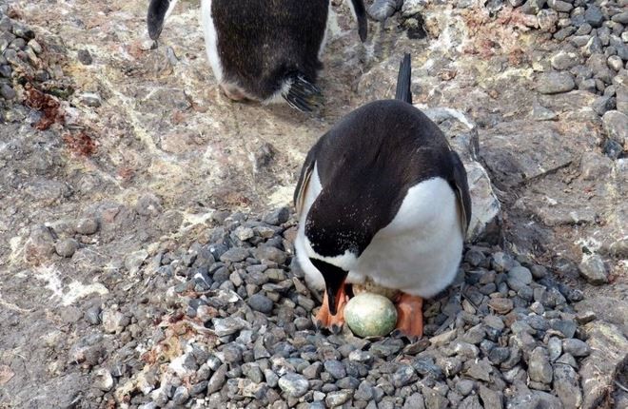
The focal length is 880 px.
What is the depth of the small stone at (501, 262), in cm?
374.0
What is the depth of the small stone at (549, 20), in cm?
523.8
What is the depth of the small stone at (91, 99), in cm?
493.0
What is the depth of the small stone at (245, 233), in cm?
382.0
